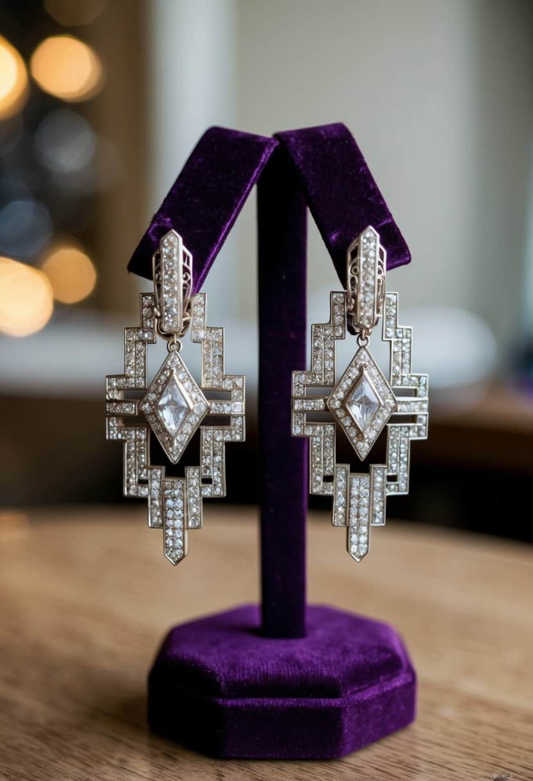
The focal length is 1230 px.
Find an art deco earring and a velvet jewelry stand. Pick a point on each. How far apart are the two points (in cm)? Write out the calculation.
Art deco earring: at (174, 401), depth ≈ 22.3 cm
Velvet jewelry stand: at (287, 640), depth ≈ 24.5 cm
Difference across the image ≈ 5.2 cm
Depth difference = 24.5 − 22.3 = 2.2 cm
Straight-line distance = √(difference across the image² + depth difference²) = √(5.2² + 2.2²) = 5.6 cm
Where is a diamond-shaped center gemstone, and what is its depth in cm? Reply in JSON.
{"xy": [173, 406], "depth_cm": 22.3}
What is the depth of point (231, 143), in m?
0.231
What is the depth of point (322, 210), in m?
0.223
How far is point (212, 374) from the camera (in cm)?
22.5
